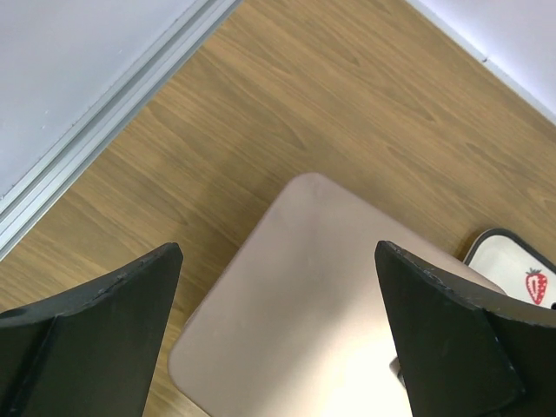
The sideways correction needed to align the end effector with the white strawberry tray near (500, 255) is 27.5 centimetres to the right.
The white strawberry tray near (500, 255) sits 41.7 centimetres from the camera.
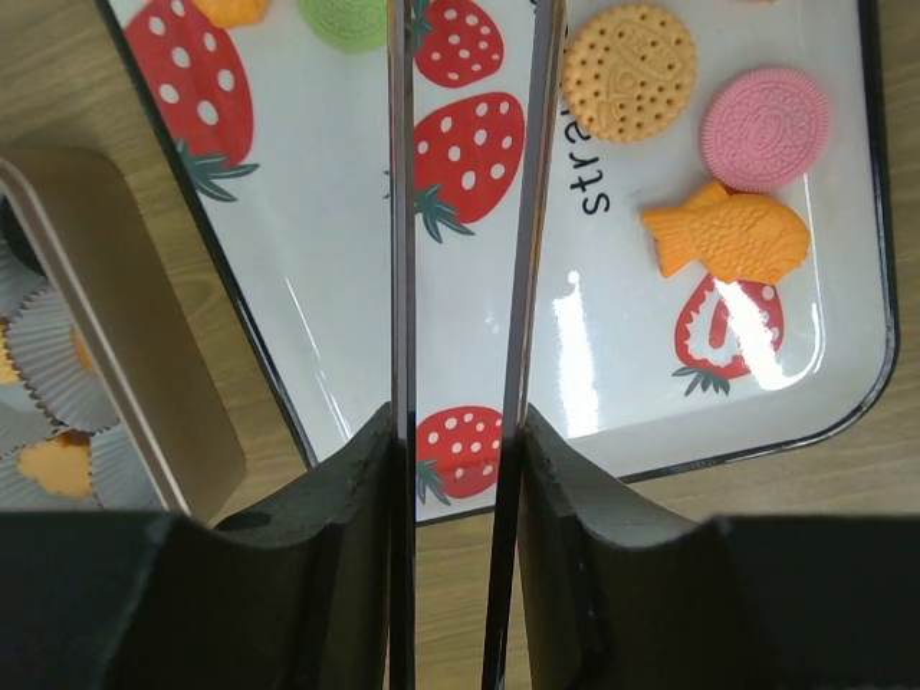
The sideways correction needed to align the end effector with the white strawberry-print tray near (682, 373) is 10.0 centimetres to the right.
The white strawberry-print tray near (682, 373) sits 25.2 centimetres from the camera.
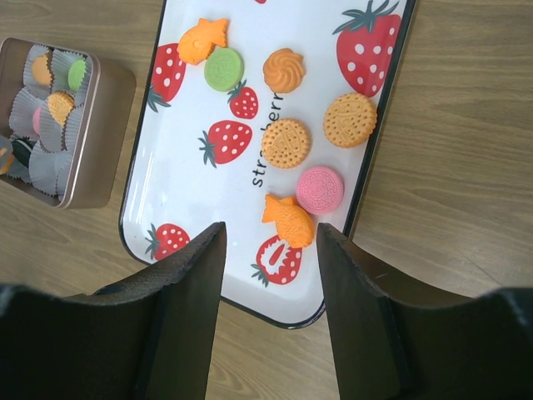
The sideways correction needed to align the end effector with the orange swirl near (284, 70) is 1.5 centimetres to the right.
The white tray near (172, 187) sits 37.3 centimetres from the camera.
